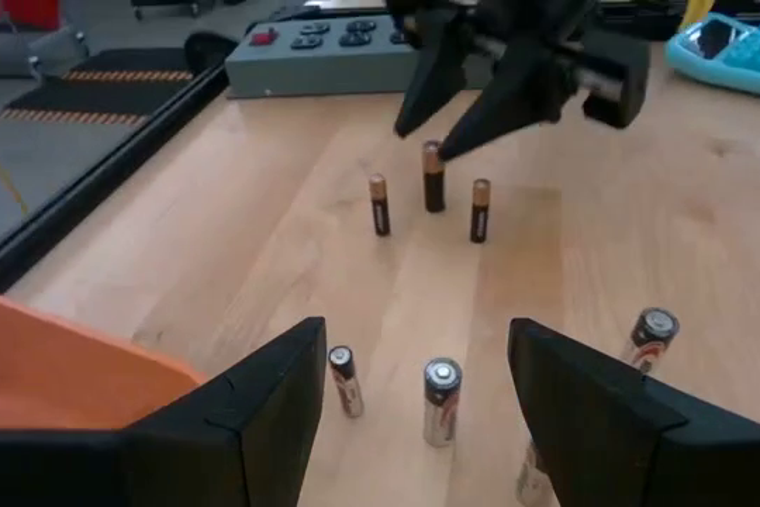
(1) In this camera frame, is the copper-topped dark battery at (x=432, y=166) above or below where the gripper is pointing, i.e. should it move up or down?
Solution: Up
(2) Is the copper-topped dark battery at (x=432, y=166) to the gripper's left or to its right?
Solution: Right
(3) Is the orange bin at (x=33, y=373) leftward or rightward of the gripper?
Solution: Left
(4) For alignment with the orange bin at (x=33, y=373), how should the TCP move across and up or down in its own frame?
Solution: Left: 17.7 cm, down: 6.9 cm
